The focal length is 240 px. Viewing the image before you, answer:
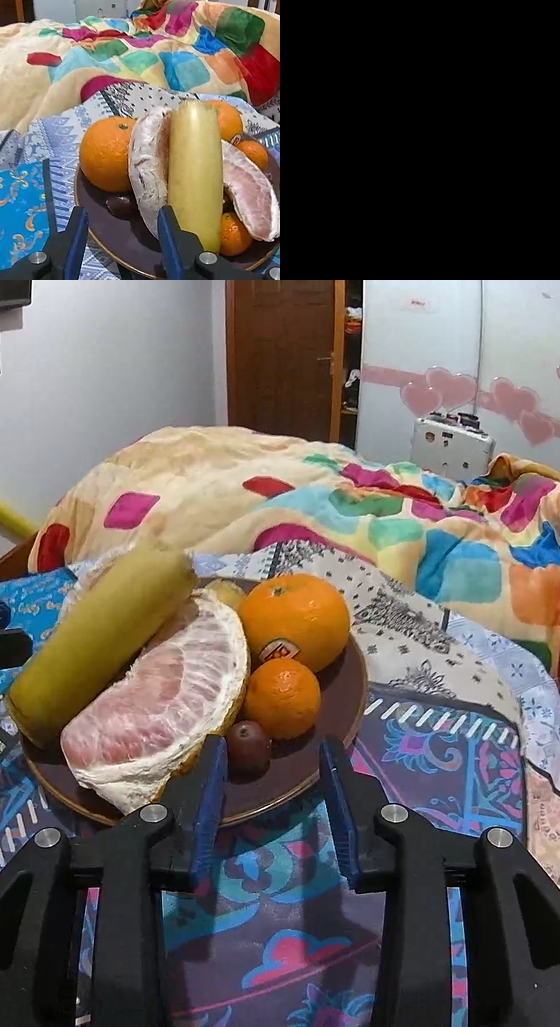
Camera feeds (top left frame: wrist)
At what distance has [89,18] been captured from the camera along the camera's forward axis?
928 mm

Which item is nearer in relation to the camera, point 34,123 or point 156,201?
point 156,201

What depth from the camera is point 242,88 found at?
52.4 centimetres

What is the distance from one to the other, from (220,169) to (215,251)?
0.051m

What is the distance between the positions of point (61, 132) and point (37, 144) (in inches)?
1.63

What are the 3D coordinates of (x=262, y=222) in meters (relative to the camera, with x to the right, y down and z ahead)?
(0.079, 0.051, 0.131)

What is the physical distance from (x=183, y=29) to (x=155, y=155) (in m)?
0.742

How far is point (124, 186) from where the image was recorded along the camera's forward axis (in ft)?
0.595

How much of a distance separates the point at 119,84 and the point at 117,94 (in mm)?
23

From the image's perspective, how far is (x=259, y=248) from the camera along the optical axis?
145 mm

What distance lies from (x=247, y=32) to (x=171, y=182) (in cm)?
62.1

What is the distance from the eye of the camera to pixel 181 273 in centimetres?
7.1

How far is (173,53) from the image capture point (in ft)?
1.872

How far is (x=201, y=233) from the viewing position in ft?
0.401

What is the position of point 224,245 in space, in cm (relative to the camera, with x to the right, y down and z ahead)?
(5.7, 6.9, 14.0)

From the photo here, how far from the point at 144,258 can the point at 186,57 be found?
1.674 feet

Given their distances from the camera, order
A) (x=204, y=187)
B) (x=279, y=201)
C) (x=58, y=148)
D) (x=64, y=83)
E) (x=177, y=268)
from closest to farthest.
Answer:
(x=177, y=268) < (x=204, y=187) < (x=279, y=201) < (x=58, y=148) < (x=64, y=83)

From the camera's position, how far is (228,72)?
0.525 meters

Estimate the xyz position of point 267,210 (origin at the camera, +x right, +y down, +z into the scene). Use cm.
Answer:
(8.9, 4.7, 14.2)

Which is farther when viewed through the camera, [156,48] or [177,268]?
[156,48]

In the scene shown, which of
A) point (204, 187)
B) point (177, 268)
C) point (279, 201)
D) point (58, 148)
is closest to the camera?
point (177, 268)

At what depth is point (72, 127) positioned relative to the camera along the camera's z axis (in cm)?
36.0
